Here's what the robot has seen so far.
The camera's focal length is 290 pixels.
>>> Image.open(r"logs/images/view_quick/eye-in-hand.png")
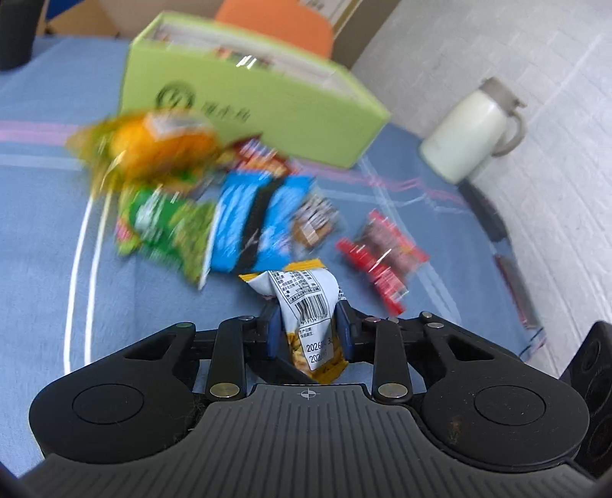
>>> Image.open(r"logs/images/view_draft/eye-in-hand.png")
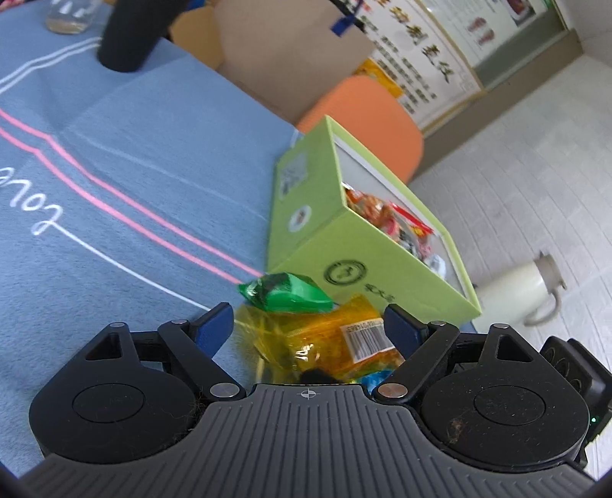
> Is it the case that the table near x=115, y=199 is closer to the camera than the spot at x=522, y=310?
yes
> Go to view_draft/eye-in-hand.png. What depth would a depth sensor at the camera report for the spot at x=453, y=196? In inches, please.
about 38.8 in
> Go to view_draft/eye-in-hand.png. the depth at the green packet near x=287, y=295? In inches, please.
about 6.9 in
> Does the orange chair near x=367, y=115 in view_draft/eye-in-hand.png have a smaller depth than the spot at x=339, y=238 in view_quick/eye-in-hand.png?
no
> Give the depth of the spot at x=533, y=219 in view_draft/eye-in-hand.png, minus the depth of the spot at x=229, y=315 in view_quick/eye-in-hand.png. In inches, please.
20.0 in
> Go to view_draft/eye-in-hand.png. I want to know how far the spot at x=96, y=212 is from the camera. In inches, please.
about 5.5 in
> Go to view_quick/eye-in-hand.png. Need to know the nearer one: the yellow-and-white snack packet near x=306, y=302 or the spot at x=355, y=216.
the yellow-and-white snack packet near x=306, y=302
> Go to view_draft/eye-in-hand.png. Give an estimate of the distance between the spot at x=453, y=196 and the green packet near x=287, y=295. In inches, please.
about 39.4 in
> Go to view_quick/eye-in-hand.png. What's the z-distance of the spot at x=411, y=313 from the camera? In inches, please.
about 10.0 in
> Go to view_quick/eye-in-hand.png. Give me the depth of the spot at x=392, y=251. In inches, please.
about 9.6 in
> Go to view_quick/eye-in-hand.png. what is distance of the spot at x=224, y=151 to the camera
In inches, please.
about 9.3 in
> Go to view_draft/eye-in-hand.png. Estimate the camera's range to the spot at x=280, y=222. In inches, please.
about 9.7 in
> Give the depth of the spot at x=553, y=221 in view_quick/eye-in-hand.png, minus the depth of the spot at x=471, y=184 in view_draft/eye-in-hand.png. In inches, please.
-19.5 in
